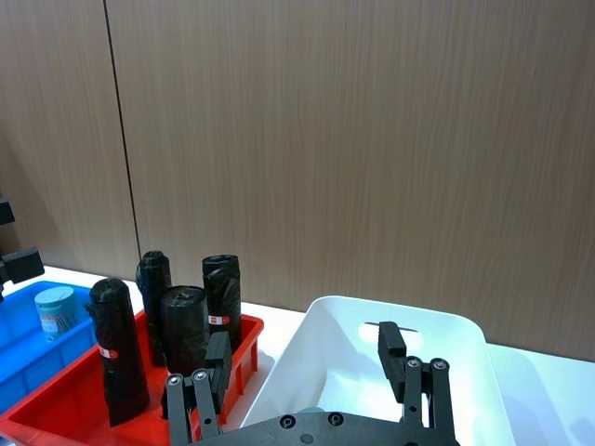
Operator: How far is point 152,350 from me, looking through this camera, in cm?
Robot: roughly 49.7 cm
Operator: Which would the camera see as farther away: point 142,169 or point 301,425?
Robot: point 142,169
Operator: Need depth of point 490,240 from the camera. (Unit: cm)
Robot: roughly 51.6 cm
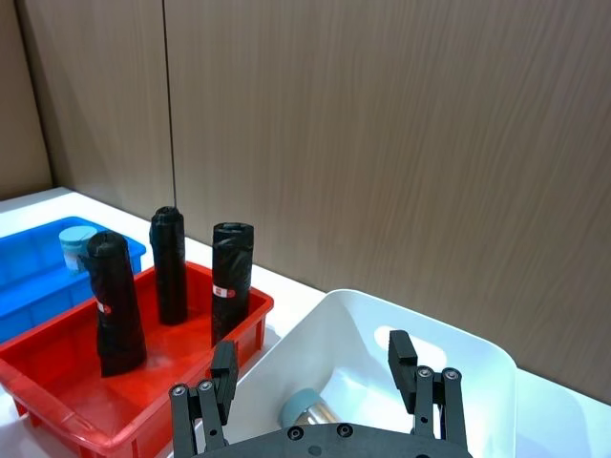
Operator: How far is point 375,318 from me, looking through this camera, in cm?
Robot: roughly 41.7 cm
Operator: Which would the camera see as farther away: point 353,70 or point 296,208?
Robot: point 296,208
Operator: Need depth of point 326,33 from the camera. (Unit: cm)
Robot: roughly 47.5 cm
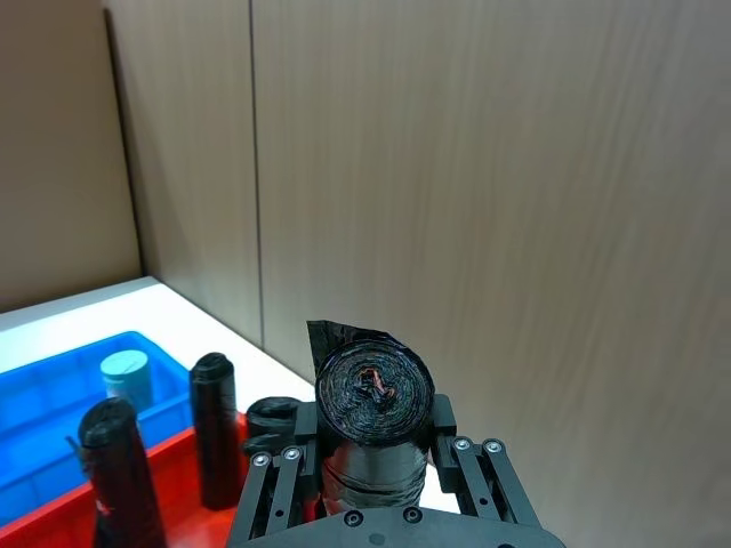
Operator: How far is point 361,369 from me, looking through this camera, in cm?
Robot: roughly 14.9 cm
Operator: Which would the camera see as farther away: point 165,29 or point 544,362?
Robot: point 165,29
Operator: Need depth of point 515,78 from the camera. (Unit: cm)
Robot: roughly 34.0 cm
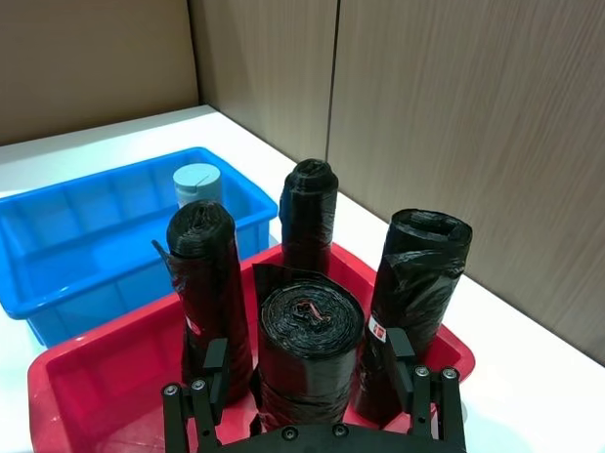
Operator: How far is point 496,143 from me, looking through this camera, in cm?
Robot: roughly 34.9 cm
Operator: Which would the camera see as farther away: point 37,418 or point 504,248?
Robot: point 504,248
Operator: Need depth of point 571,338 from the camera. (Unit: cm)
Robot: roughly 35.7 cm
